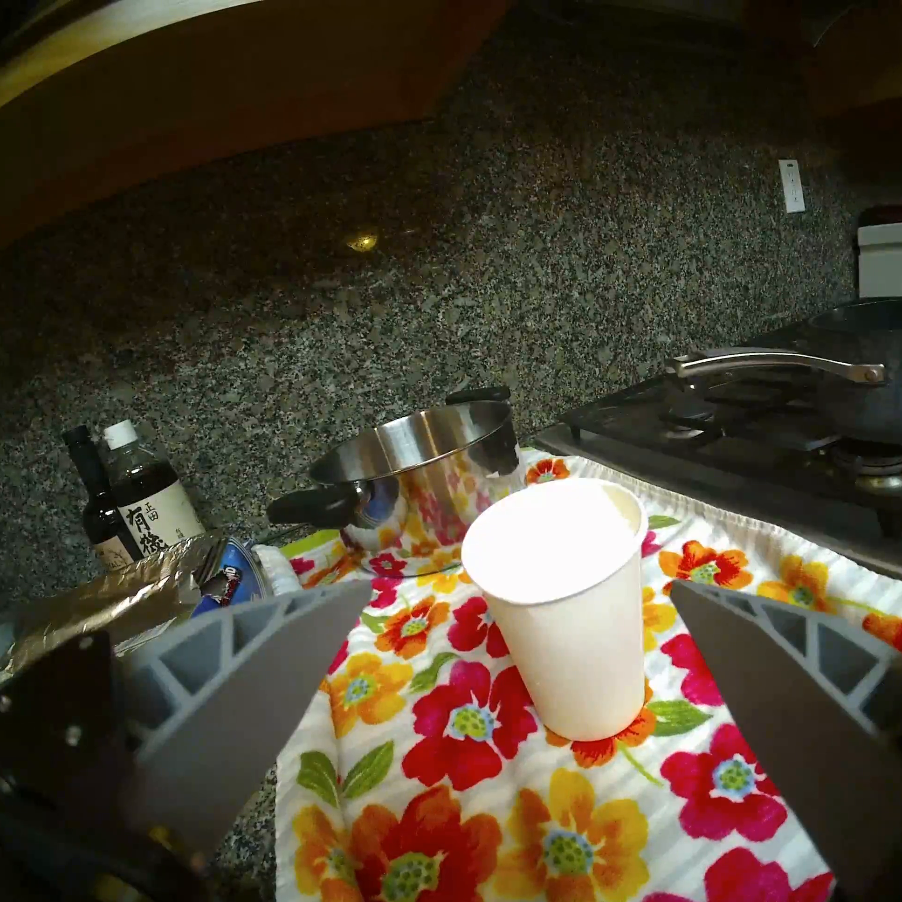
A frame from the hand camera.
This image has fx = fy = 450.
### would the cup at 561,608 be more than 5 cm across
Yes

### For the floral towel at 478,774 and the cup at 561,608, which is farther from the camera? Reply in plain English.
The more distant is the floral towel.

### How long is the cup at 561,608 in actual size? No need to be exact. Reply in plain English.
It measures roughly 12 cm.

